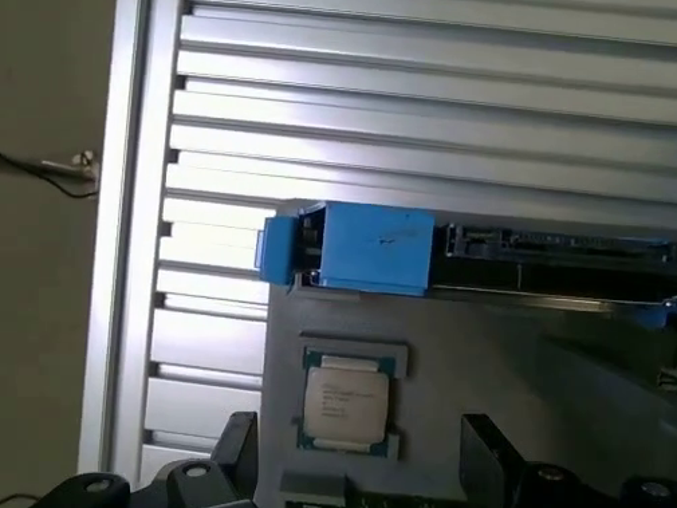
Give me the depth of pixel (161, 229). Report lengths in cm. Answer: 28.2 centimetres
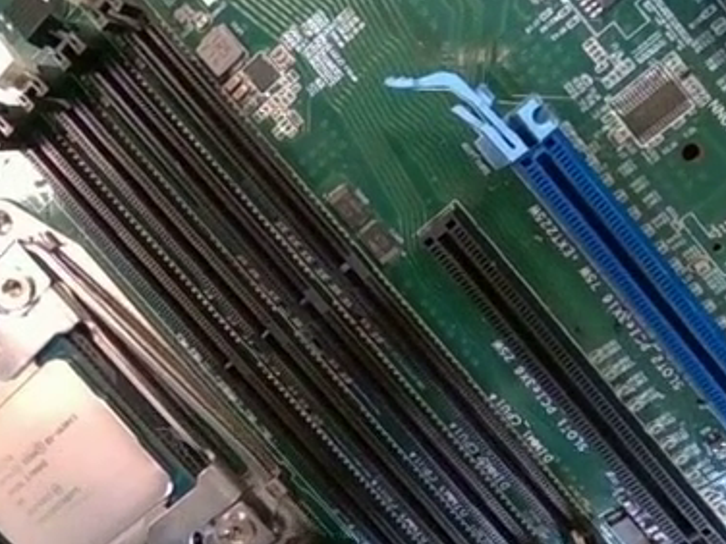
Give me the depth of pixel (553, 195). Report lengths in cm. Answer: 13.5 centimetres
